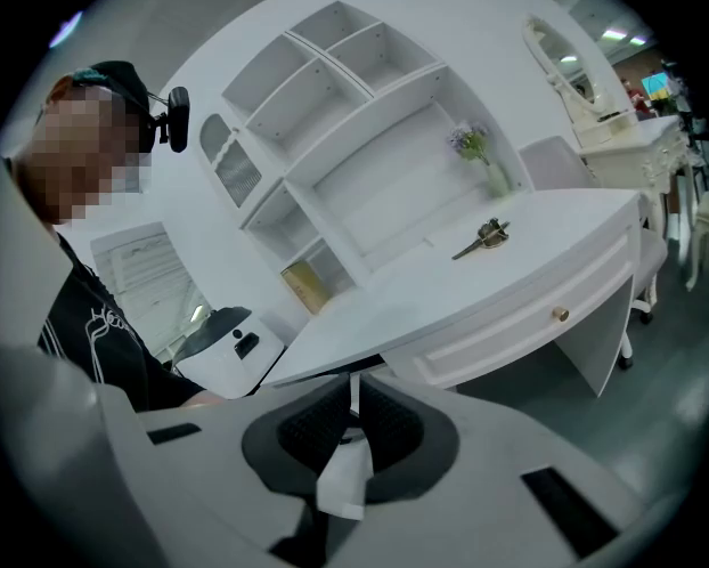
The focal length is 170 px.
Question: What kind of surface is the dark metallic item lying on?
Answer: A white desk top

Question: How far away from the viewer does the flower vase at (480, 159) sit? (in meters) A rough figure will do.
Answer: 0.47m

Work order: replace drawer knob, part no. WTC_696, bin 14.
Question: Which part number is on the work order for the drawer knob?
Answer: WTC_696

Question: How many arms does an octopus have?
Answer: Eight arms

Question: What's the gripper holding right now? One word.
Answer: Nothing

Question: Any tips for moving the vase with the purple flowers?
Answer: Grip the vase body gently and keep it upright so the flowers don't get knocked.

